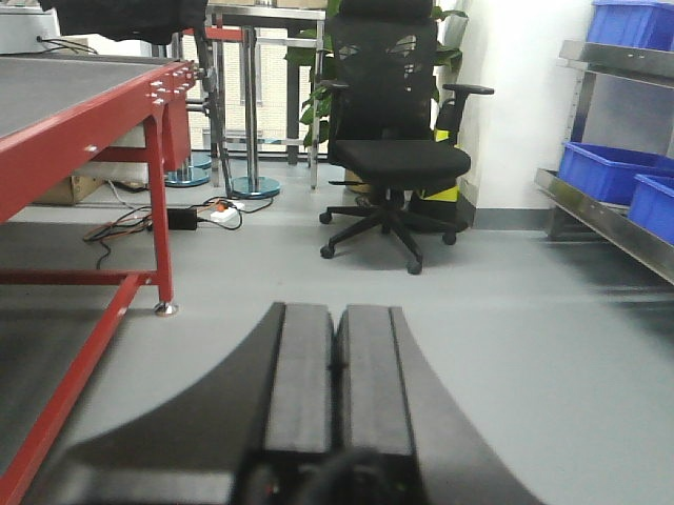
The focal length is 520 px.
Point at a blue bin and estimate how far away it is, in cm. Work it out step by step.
Location: (651, 210)
Opposite edges: (650, 176), (650, 231)
Size in the image = 231 - 176 = 55 px
Actual size: about 18.0 cm
Depth = focal length * actual size / size in the image = 520 * 18.0 / 55 = 170.2 cm
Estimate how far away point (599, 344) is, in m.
1.697
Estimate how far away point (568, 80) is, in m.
2.322
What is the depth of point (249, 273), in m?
2.055
